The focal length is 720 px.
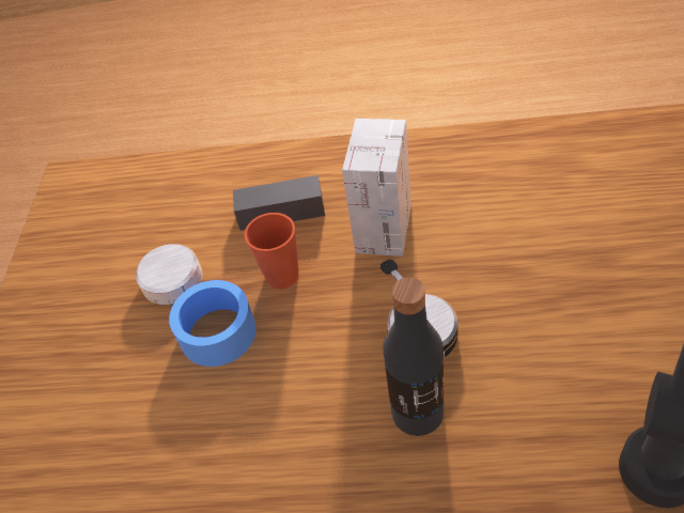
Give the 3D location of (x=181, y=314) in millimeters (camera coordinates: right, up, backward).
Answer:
(-202, -73, -905)

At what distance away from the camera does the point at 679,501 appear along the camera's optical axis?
712 millimetres

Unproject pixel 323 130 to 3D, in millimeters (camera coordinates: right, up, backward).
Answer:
(-68, 454, -2603)

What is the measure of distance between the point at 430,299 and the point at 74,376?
0.459 meters

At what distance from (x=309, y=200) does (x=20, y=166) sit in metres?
2.033

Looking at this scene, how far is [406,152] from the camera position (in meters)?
0.943

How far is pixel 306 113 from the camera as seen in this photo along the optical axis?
2677 mm

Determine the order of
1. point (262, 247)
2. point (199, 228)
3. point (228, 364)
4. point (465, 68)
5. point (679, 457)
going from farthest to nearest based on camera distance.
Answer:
point (465, 68)
point (199, 228)
point (262, 247)
point (228, 364)
point (679, 457)

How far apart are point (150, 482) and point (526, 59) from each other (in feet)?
7.727

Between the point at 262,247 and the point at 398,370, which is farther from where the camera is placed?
the point at 262,247

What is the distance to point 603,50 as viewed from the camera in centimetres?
271.2

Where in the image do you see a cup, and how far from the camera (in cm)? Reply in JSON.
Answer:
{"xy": [278, 259], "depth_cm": 90.8}

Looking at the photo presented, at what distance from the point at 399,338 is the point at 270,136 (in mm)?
2022

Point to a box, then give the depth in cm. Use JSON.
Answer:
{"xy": [378, 186], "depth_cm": 88.1}

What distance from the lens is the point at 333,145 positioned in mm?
1138

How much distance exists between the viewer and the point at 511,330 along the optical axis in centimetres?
88.1

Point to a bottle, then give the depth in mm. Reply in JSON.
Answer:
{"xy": [414, 362], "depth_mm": 696}

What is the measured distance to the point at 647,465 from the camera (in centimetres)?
71.6

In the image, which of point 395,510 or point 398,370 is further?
point 395,510

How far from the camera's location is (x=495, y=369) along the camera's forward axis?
0.850m
